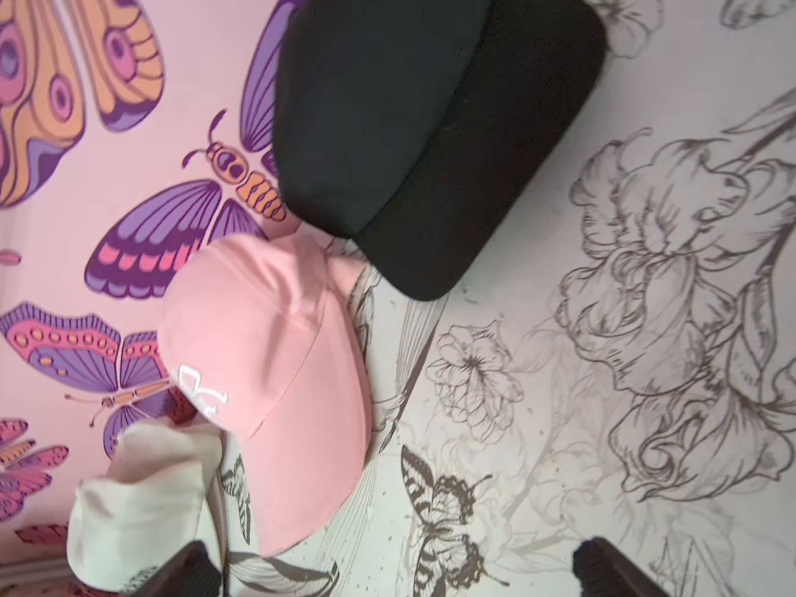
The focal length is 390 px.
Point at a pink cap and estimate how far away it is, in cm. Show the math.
Location: (258, 341)
Endpoints: (189, 398), (368, 389)
Span in the image = √((368 − 189)² + (398 − 389)²) = 179 px
Actual span ≈ 12.6 cm
Depth = focal length × actual span / span in the image = 390 × 12.6 / 179 = 27.5 cm
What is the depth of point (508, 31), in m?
0.22
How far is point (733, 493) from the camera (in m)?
0.13
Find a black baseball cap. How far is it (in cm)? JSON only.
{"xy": [431, 97], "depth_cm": 22.7}
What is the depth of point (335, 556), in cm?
28.2
